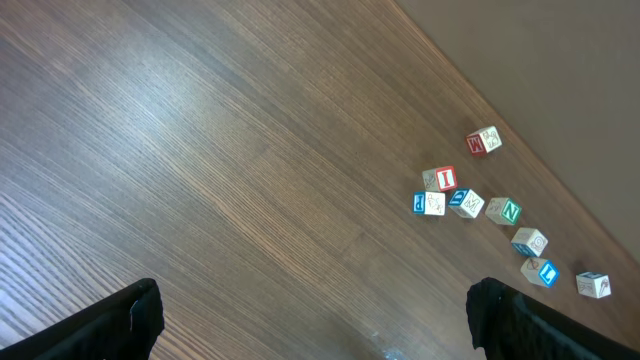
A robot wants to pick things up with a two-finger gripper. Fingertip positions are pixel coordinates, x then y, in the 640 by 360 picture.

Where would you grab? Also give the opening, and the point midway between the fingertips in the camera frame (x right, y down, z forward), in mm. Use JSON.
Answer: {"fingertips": [[468, 121], [481, 165]], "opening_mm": 69, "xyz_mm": [229, -56, 483]}

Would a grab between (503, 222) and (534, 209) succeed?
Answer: No

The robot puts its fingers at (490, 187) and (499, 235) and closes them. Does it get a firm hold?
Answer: Yes

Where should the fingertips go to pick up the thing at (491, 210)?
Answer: [[491, 190], [505, 230]]

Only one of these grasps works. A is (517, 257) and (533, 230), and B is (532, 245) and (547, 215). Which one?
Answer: A

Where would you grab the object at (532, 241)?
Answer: [[514, 261], [531, 221]]

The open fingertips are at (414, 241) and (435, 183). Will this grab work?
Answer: No

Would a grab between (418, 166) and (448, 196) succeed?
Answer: Yes

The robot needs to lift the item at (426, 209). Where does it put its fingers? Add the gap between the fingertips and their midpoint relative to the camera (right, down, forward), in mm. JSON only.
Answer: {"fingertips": [[416, 218], [443, 165]], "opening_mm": 88, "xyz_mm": [152, 15, 456]}

